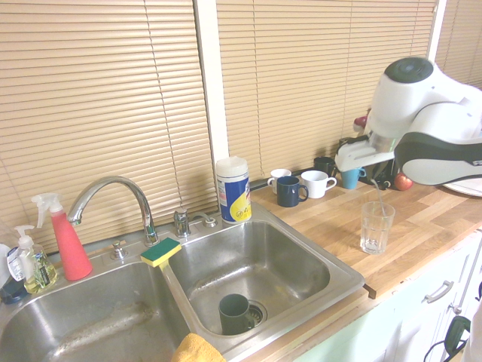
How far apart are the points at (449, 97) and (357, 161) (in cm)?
22.3
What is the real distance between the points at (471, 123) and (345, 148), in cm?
22.2
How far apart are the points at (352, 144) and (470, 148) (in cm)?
27.8
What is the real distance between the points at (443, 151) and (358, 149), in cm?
25.0
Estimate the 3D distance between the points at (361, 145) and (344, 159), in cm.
4.6
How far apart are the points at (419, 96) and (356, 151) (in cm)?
17.8
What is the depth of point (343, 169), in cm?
68.6
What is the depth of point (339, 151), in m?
0.649
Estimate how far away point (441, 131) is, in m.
0.459
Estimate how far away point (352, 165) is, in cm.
67.9
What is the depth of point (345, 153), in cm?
64.2
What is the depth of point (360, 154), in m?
0.644
